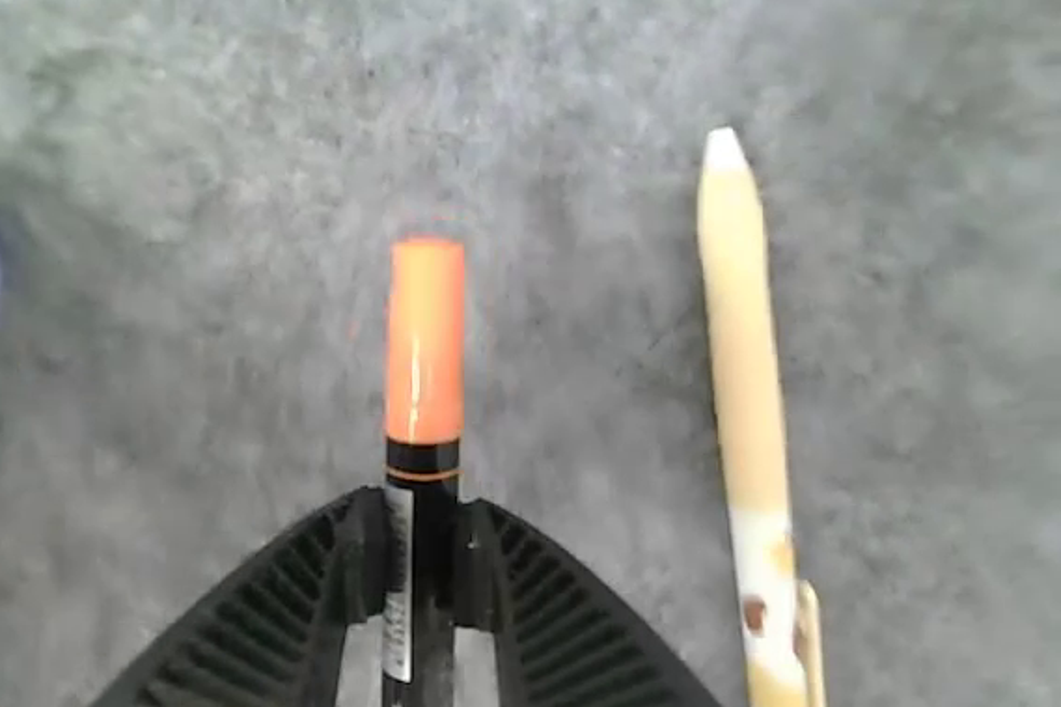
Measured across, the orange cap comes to 0.011 m.
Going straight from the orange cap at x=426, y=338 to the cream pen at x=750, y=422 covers 0.067 m.
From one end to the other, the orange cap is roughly 0.029 m.
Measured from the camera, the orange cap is 0.115 m away.
